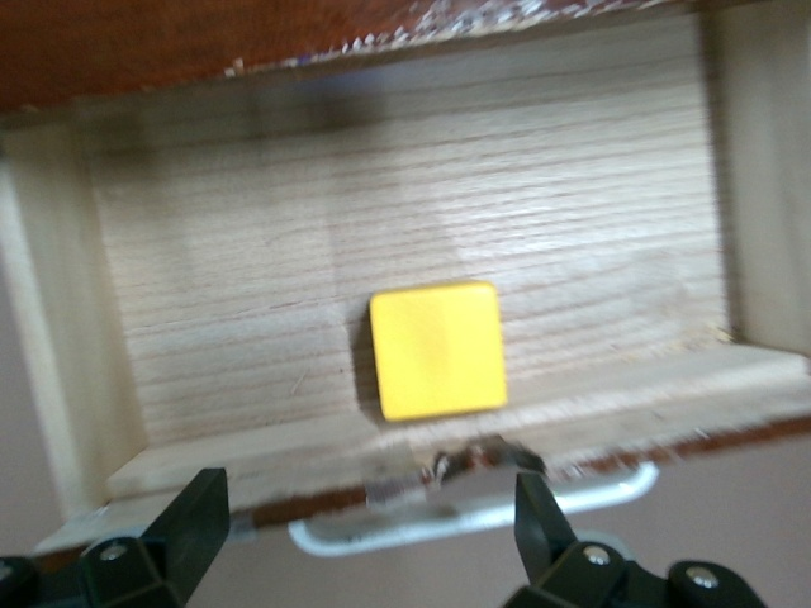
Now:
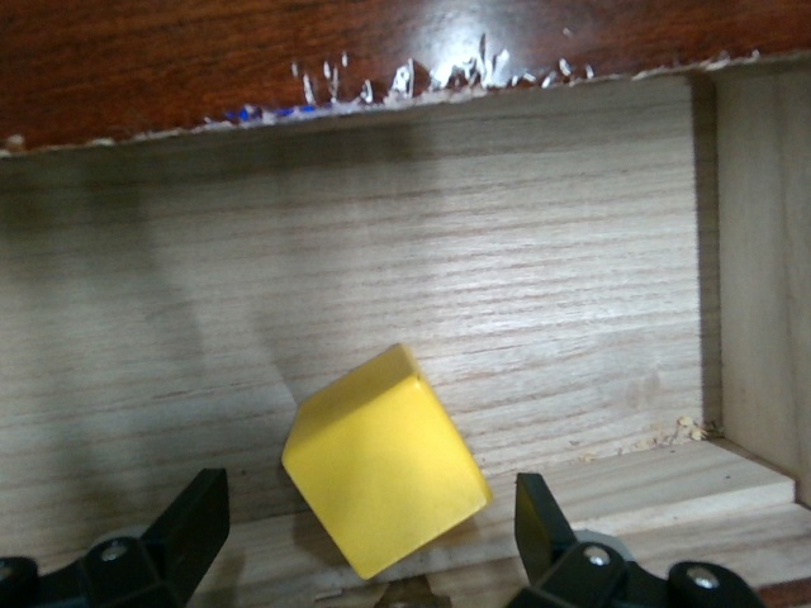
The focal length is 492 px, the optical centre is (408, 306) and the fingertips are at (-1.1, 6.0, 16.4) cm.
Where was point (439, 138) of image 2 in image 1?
[492, 94]
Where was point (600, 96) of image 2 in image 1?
[620, 55]
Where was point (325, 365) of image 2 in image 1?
[405, 279]
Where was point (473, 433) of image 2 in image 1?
[528, 337]
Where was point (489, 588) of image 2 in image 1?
[551, 435]
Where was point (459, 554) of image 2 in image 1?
[524, 415]
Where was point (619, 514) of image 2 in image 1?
[656, 385]
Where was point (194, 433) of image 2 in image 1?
[302, 338]
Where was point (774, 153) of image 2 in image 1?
[770, 87]
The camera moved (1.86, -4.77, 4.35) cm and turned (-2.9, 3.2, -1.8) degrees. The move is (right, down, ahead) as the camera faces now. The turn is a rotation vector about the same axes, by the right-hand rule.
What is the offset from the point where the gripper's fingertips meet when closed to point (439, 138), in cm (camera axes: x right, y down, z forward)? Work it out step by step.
In image 1: (492, 94)
Lens distortion: small
Corrected for the turn = (492, 94) rotated by (2.9, -3.2, 1.8) degrees = (473, 68)
Shift in y = 68 - 138 = -70 px
Pixels from centre = 68 - 306 = -238 px
Depth = (focal length · move down - pixels from centre · move ahead) / shift = (492 · (-4.77) - (-238) · 4.35) / (-70) = (-2346.84 - (-1035.3)) / (-70) = -1311.54 / (-70) = 18.7 cm
Right of the camera = (x - centre x) · depth / focal length = (439 - 408) · 18.7 / 492 = 1.2 cm
Down from the camera = (y - centre y) · depth / focal length = (138 - 306) · 18.7 / 492 = -6.4 cm
Offset = (right, down, depth) - fingertips = (1.2, -6.4, 18.7) - (-1.1, 6.0, 16.4) = (2.3, -12.4, 2.3) cm
Is that point where the fingertips would close? no
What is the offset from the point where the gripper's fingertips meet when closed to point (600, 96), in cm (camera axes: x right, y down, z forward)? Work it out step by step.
In image 1: (620, 55)
Lens distortion: small
Corrected for the turn = (620, 55) rotated by (2.9, -3.2, 1.8) degrees = (601, 35)
Shift in y = 35 - 96 = -61 px
Pixels from centre = 35 - 306 = -271 px
Depth = (focal length · move down - pixels from centre · move ahead) / shift = (492 · (-4.77) - (-271) · 4.35) / (-61) = (-2346.84 - (-1178.85)) / (-61) = -1167.99 / (-61) = 19.1 cm
Right of the camera = (x - centre x) · depth / focal length = (600 - 408) · 19.1 / 492 = 7.5 cm
Down from the camera = (y - centre y) · depth / focal length = (96 - 306) · 19.1 / 492 = -8.2 cm
Offset = (right, down, depth) - fingertips = (7.5, -8.2, 19.1) - (-1.1, 6.0, 16.4) = (8.6, -14.2, 2.7) cm
Is that point where the fingertips would close? no
